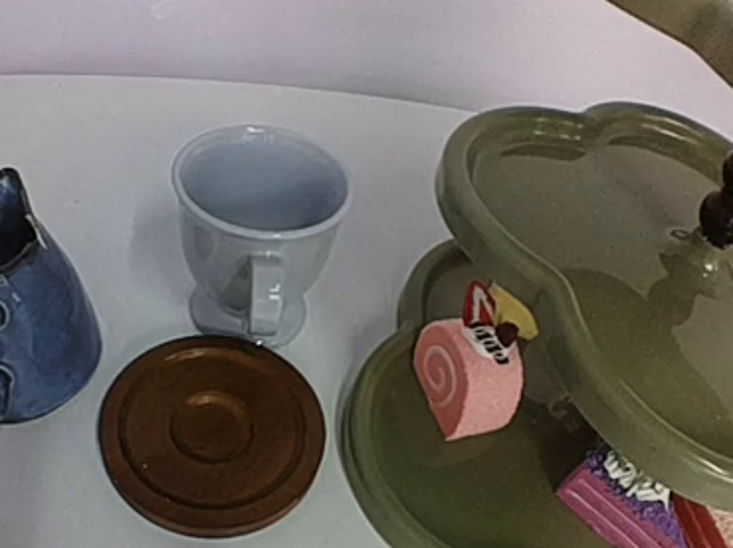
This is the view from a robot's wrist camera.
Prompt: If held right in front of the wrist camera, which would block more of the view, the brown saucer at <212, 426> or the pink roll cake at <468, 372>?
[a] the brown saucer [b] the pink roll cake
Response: a

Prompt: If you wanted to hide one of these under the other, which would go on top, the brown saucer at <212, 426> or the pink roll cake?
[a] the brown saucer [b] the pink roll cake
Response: a

